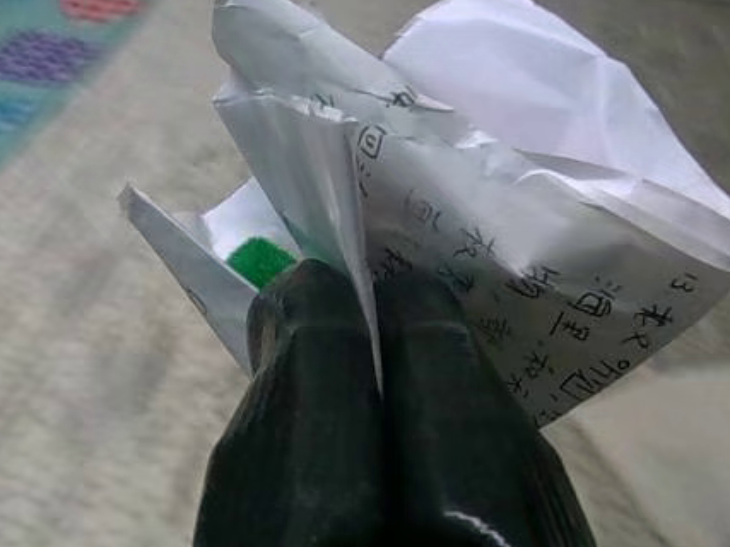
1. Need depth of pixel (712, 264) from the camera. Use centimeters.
8.7 centimeters
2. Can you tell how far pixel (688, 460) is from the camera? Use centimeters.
48.4 centimeters
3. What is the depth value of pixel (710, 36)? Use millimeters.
1148 millimeters
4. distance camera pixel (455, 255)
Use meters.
0.095 meters
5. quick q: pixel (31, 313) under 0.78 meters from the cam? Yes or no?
yes
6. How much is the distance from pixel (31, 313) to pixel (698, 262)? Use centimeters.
56.1 centimeters
